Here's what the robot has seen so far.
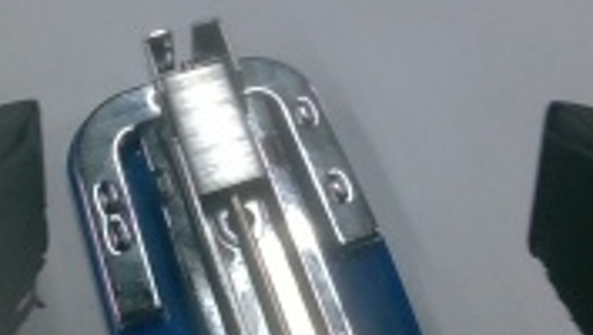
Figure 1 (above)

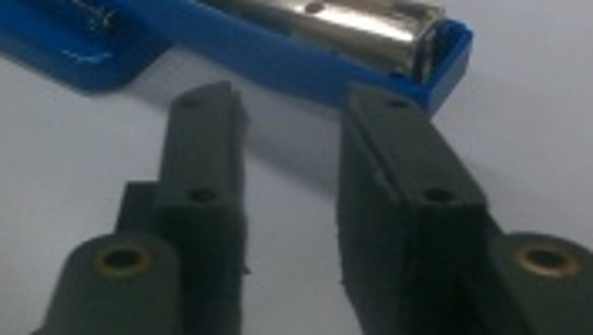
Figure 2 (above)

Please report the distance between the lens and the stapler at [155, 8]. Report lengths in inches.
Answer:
Approx. 6.8 in
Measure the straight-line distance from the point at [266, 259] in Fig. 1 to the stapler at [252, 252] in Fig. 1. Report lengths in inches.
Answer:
Approx. 0.1 in
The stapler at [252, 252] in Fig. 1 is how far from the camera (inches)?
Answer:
Approx. 4.9 in
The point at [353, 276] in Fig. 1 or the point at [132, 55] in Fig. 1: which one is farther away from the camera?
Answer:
The point at [132, 55] in Fig. 1
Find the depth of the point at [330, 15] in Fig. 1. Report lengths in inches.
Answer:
Approx. 7.1 in
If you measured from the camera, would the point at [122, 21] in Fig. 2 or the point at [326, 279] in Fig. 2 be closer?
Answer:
The point at [326, 279] in Fig. 2
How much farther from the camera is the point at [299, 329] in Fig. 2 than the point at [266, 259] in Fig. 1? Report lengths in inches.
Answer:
0.9 in
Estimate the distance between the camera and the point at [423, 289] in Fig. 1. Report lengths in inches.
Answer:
Approx. 6.1 in
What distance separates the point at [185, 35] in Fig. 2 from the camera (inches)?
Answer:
Approx. 6.8 in
